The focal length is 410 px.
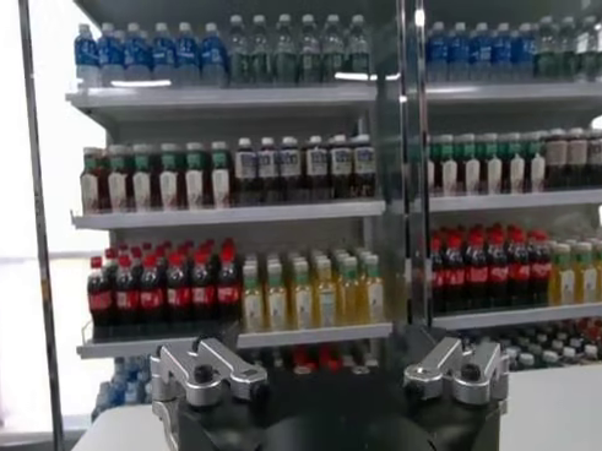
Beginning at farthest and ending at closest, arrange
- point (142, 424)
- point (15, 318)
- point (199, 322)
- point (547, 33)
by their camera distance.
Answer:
point (15, 318)
point (547, 33)
point (199, 322)
point (142, 424)

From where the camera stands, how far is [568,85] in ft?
4.13

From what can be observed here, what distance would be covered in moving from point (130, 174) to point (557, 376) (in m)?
1.09

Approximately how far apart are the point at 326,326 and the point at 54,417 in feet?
2.44

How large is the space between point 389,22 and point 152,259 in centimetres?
92.8

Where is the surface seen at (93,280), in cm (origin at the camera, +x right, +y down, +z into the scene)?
(-56.8, 14.9, 109.8)

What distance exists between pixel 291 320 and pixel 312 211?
12.59 inches

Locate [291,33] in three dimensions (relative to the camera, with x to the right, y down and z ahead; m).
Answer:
(-0.030, -0.586, 1.243)

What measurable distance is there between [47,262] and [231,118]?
70.9 cm

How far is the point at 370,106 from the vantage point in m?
1.24

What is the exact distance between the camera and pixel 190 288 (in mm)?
1129

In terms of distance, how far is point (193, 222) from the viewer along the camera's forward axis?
1.12 m

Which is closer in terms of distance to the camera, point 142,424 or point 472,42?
point 142,424

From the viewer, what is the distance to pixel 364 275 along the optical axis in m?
1.21

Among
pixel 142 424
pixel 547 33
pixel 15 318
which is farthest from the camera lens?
pixel 15 318

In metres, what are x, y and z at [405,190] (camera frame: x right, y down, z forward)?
(0.277, -0.093, 1.081)

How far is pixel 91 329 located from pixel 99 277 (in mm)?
157

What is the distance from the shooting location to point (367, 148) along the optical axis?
1.21m

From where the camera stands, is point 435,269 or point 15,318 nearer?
point 435,269

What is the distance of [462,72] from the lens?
1.19m

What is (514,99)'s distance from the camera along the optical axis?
126.3 centimetres

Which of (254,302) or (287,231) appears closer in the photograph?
(254,302)

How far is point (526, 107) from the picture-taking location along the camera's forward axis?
4.544ft
